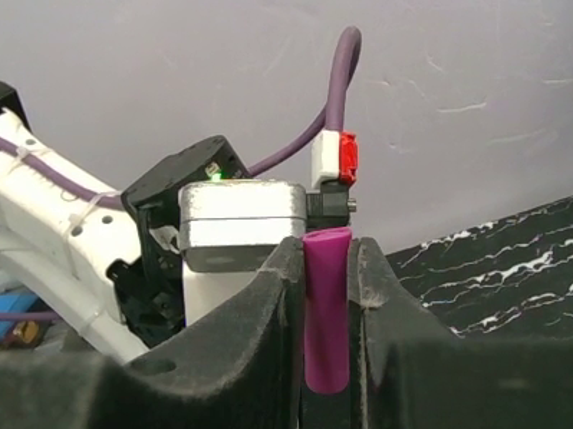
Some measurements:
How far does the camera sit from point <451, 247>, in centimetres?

74.5 centimeters

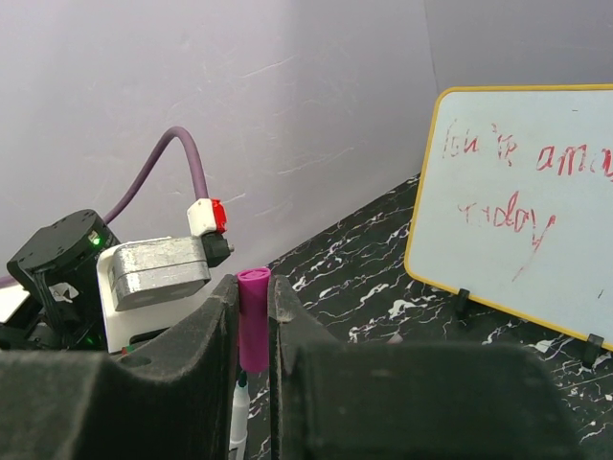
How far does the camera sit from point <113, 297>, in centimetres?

19.3 centimeters

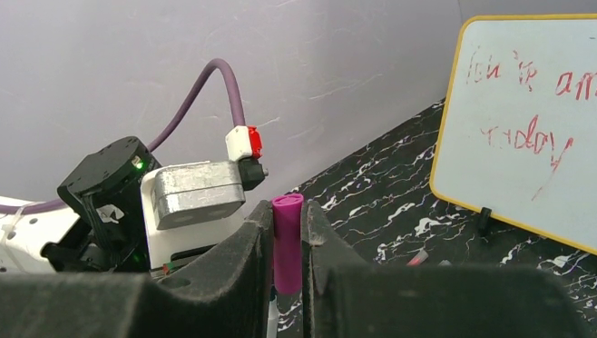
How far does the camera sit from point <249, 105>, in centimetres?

74.0 centimeters

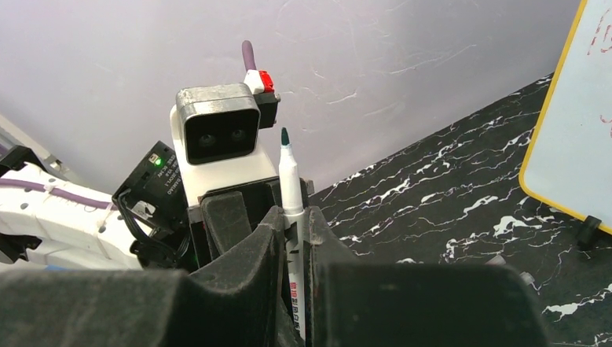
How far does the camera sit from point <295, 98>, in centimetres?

63.7 centimeters

